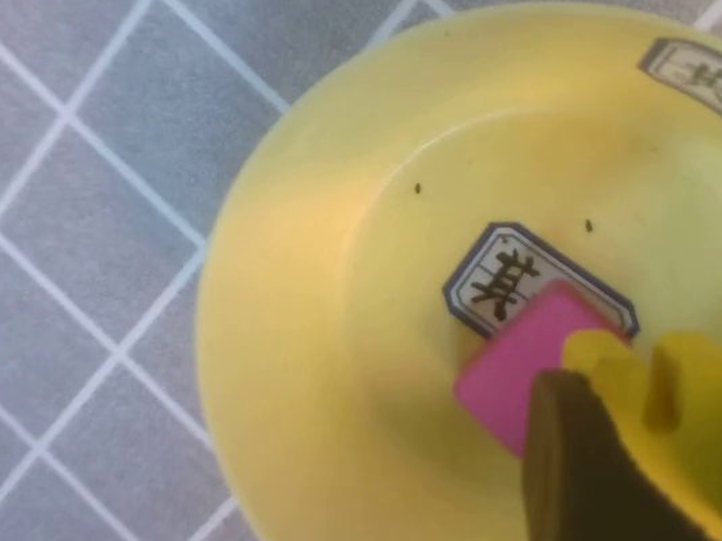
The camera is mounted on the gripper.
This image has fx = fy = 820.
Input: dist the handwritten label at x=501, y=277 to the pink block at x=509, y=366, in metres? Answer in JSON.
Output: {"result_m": 0.021}
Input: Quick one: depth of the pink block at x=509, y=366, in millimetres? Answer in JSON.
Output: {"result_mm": 168}
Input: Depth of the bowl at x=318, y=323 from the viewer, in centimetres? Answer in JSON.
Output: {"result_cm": 18.3}
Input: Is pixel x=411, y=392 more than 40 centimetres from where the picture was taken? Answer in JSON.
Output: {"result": false}
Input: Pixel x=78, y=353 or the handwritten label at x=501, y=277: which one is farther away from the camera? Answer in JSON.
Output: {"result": "pixel x=78, y=353"}
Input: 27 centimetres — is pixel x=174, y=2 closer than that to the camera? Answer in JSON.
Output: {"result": true}
